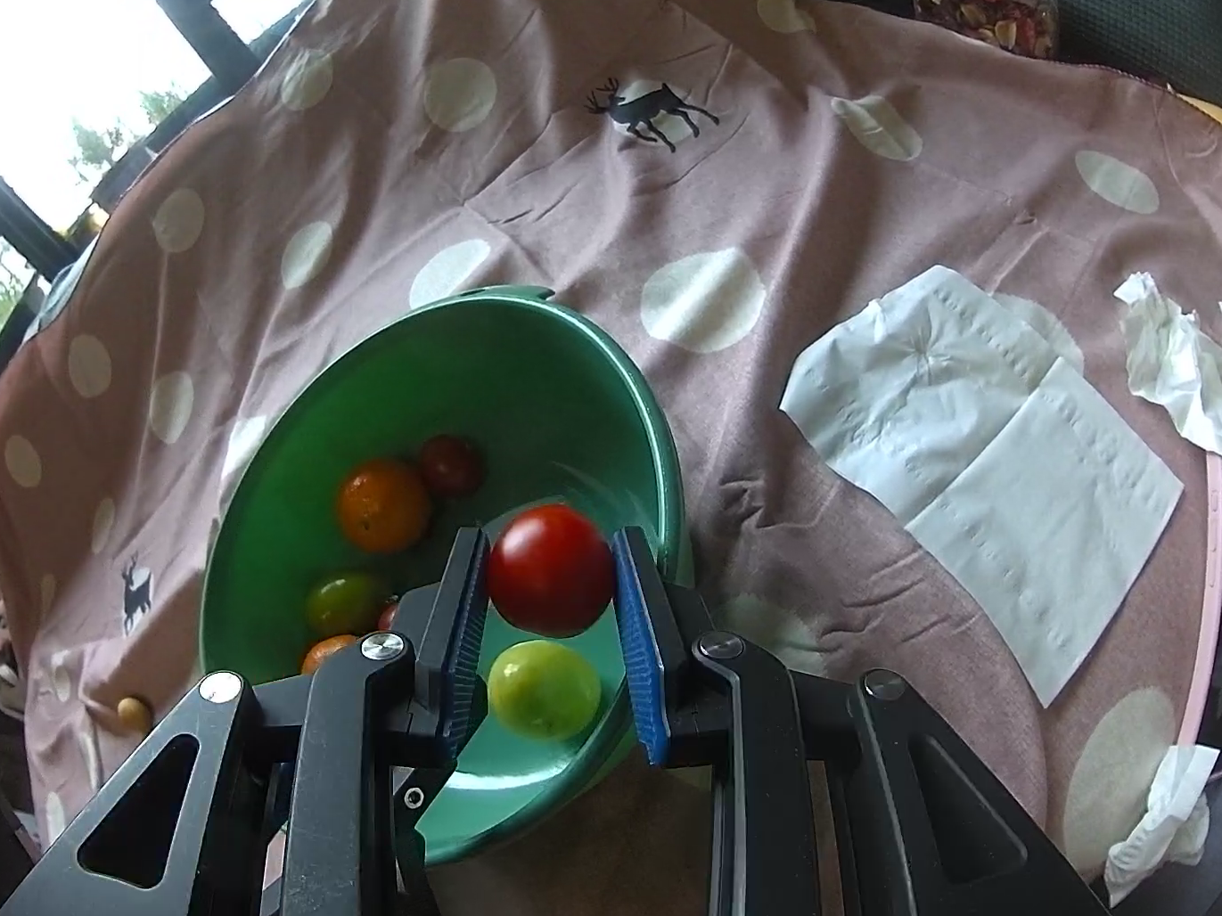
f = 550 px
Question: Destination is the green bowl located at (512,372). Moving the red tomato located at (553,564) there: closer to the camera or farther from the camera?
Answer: Farther.

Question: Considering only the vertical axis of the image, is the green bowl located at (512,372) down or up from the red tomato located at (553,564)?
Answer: Up.

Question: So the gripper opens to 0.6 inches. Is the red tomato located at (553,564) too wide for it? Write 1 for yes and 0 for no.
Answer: 1

